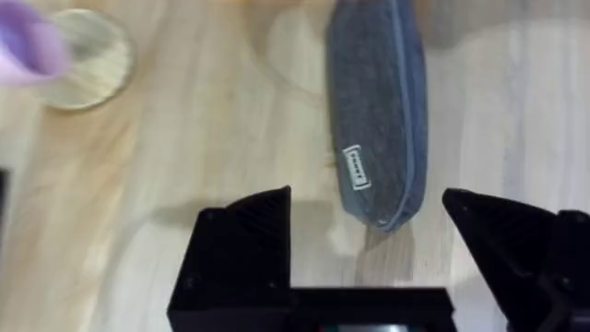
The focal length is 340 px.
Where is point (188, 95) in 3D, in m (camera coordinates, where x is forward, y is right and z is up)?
(0.330, -0.102, 0.073)

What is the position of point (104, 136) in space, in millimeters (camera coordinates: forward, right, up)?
(319, -179, 32)

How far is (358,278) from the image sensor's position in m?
0.317

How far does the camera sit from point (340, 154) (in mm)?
327

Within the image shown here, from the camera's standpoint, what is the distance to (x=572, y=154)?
0.349m

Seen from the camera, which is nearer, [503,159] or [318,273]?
[318,273]

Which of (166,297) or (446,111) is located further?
(446,111)

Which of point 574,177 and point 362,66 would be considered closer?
point 362,66

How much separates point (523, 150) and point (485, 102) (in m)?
0.062

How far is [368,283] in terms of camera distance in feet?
1.040

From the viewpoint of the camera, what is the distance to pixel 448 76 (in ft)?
1.157

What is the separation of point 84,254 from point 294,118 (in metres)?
0.231

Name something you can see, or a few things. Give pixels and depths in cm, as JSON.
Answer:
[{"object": "bag", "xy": [378, 121], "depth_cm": 28.7}]

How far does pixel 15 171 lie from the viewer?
31.0 centimetres

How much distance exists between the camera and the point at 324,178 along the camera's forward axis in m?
0.328

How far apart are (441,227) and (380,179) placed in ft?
0.307

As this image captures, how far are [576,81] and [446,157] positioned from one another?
17.3 centimetres

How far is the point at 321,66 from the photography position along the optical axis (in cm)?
34.4
